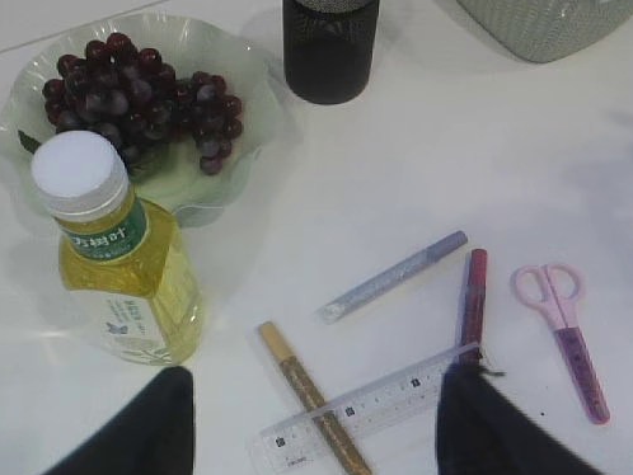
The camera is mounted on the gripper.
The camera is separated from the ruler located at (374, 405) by 17.1 inches.
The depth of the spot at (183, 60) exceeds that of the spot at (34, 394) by 4.4 inches.
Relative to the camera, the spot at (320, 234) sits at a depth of 19.7 inches.
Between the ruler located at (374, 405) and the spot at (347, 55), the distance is 11.1 inches.
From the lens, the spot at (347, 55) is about 20.5 inches away.
